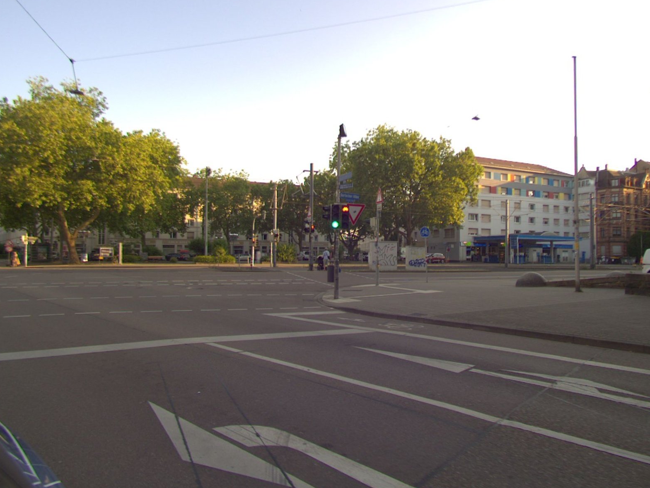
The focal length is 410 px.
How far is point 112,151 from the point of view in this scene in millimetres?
47301

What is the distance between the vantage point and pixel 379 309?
10.7 meters

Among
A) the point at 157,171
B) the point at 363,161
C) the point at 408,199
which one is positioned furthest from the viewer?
the point at 408,199

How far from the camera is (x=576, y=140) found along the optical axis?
13.5m

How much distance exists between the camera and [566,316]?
8.84m

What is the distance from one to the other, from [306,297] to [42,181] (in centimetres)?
4146

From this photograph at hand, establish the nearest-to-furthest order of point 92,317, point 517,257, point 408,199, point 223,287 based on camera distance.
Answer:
point 92,317, point 223,287, point 408,199, point 517,257

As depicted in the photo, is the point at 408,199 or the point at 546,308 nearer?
the point at 546,308

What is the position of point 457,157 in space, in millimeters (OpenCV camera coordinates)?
(19005, -11938, 58025)

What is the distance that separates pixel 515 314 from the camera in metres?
9.31

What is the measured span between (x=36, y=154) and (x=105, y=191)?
23.2 ft

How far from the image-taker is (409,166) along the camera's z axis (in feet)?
183

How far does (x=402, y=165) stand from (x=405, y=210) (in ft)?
33.5

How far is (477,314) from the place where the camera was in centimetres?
938

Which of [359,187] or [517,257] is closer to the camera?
[359,187]

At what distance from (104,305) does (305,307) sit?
5.67 meters

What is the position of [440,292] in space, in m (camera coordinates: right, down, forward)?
(4.39, 1.77, 15.45)

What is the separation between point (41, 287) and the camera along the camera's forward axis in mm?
18103

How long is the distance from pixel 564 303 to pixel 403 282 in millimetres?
12179

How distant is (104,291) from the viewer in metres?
16.3

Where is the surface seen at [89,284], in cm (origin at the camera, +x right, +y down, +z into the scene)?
(-1096, 181, 1993)

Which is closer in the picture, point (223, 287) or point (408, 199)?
point (223, 287)

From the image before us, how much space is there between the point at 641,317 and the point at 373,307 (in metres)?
6.07
